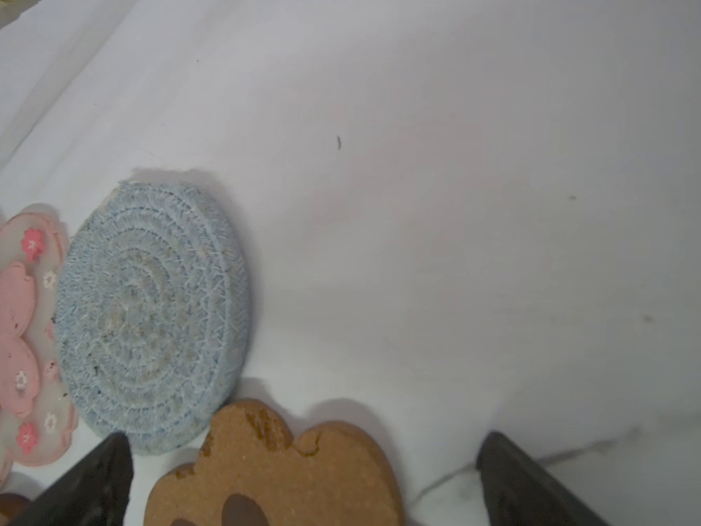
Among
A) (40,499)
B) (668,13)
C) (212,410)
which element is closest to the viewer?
(40,499)

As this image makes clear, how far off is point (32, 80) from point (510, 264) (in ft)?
0.82

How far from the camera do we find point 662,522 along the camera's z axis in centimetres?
9.5

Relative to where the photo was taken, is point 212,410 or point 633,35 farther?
point 212,410

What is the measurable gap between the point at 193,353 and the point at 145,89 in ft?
0.37

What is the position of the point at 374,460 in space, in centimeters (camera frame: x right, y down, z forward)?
(0.6, 5.5, 10.9)

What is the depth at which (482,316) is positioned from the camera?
10.7cm

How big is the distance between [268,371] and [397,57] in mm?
109

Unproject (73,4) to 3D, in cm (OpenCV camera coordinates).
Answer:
(-14.7, -12.9, 16.5)

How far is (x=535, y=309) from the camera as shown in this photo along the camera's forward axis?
104 millimetres

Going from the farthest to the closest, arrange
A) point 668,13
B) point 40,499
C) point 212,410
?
point 212,410 > point 668,13 > point 40,499

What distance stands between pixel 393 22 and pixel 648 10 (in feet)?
0.21

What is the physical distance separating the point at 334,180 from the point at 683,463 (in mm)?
110

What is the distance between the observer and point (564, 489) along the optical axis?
0.263 ft

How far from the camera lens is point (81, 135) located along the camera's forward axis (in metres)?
0.16

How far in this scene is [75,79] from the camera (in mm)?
161

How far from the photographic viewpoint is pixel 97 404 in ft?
0.47

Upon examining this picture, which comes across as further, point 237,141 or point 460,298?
point 237,141

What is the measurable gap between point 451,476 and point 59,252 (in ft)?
0.62

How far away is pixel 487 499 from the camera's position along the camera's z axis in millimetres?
102

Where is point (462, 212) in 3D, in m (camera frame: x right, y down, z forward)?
(0.032, -0.014, 0.109)

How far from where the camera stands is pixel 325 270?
12.0 centimetres

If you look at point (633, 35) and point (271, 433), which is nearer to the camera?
point (633, 35)
